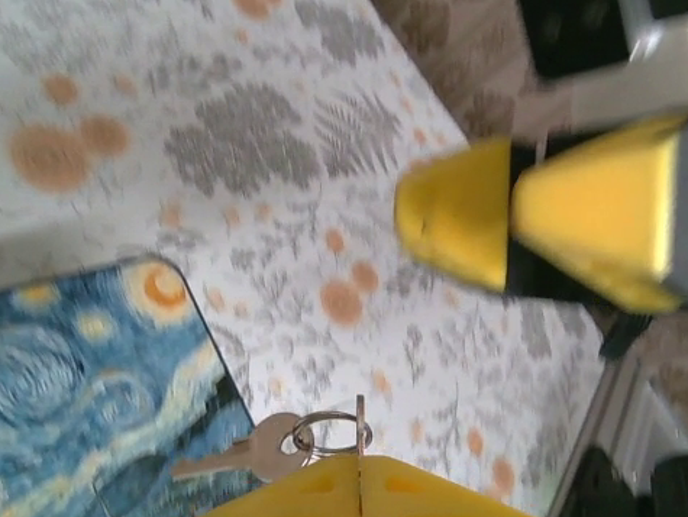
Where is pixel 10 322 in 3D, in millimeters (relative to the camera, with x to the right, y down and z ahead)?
(-127, 24, 213)

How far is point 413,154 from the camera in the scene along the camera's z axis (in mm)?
602

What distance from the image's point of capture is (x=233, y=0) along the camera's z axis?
526 millimetres

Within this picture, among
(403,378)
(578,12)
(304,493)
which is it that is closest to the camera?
(304,493)

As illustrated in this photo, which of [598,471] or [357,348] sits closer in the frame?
[357,348]

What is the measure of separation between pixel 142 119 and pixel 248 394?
20.4cm

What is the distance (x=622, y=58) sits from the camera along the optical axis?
0.199 meters

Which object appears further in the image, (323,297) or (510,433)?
(510,433)

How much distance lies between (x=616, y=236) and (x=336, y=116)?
1.422ft

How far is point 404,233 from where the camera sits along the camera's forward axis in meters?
0.186

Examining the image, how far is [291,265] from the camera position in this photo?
421 mm

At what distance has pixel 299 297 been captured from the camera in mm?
412

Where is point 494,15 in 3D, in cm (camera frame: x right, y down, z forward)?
(17.8, -28.8, 67.1)

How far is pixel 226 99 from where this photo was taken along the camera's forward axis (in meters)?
0.458

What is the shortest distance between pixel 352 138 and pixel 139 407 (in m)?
0.372

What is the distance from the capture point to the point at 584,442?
0.558 meters

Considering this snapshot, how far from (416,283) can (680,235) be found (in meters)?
0.367

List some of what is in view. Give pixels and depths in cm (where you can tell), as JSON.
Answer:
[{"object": "key ring", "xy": [332, 435]}, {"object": "painted box", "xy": [28, 422], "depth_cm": 20.2}]
